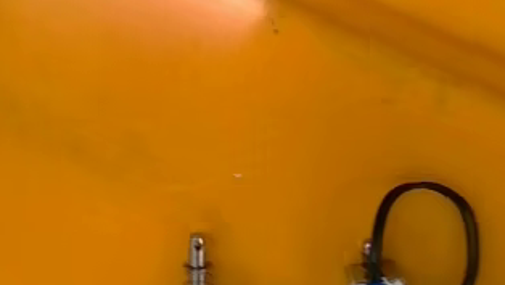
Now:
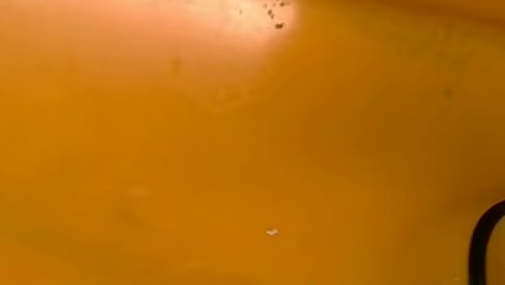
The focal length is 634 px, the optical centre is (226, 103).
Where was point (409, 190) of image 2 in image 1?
[344, 164]
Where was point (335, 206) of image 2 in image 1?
[290, 166]
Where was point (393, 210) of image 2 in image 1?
[330, 176]
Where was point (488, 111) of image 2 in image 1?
[409, 120]
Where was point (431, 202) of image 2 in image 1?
[358, 175]
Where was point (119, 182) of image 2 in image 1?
[138, 122]
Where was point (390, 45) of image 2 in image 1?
[351, 61]
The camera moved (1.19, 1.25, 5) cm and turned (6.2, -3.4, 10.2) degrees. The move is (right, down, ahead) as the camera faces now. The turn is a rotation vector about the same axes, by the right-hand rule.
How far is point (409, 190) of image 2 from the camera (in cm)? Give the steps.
Match in image 1: (344, 164)
Lens distortion: small
Corrected for the turn = (344, 164) rotated by (-6.2, 3.4, -10.2) degrees = (401, 209)
Shift in y = 209 - 190 = 19 px
Pixels from centre = 209 - 103 = 106 px
Depth = (focal length * move down - pixels from centre * move ahead) / shift = (634 * 1.25 - 106 * 5) / 19 = (792.5 - 530) / 19 = 262.5 / 19 = 13.8 cm
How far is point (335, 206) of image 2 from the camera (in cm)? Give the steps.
Match in image 1: (290, 166)
Lens distortion: small
Corrected for the turn = (290, 166) rotated by (-6.2, 3.4, -10.2) degrees = (346, 221)
Shift in y = 221 - 206 = 15 px
Pixels from centre = 221 - 103 = 118 px
Depth = (focal length * move down - pixels from centre * move ahead) / shift = (634 * 1.25 - 118 * 5) / 15 = (792.5 - 590) / 15 = 202.5 / 15 = 13.5 cm
